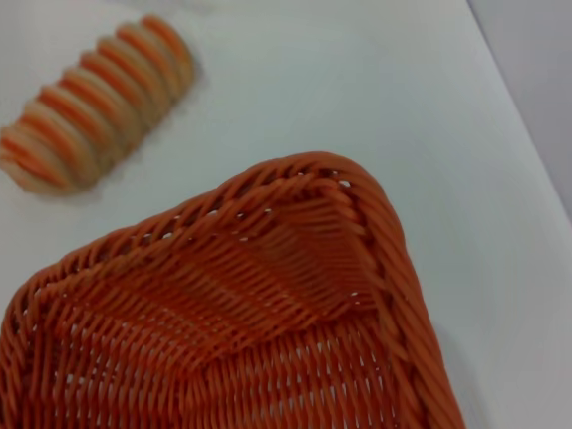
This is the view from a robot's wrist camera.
Find the depth of the white tabletop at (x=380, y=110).
42.0 centimetres.

Measure the bread for me, longest side.
13.8 centimetres.

Between the bread at (x=96, y=105) and the white tabletop, what's the distance?
18.8 centimetres.

How much distance separates the camera from the bread?
36.6 centimetres.

